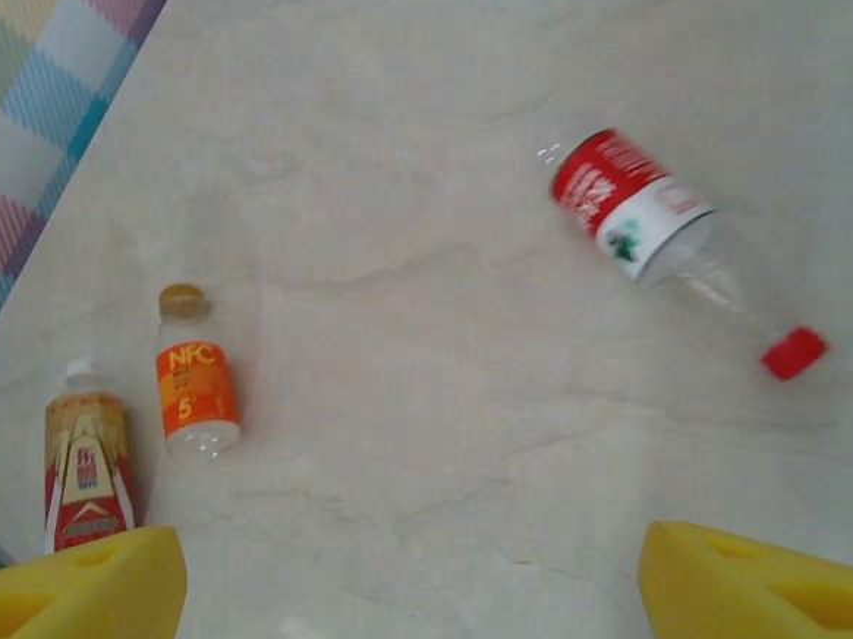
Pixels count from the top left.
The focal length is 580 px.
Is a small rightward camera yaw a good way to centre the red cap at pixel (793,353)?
yes
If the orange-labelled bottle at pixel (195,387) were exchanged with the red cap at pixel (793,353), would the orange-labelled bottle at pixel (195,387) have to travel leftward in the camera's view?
no
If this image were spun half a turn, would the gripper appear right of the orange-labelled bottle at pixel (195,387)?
no
